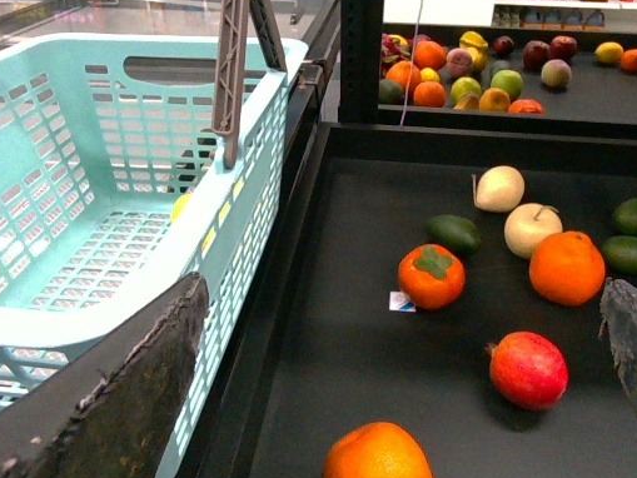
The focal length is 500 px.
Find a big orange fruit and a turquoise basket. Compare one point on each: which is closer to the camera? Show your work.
Big orange fruit: at (378, 452), depth: about 42.5 cm
Turquoise basket: at (80, 154), depth: about 54.1 cm
Compare the depths: 42.5 < 54.1
Answer: big orange fruit
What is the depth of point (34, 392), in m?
0.065
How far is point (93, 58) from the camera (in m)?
0.510
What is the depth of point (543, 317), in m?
0.658
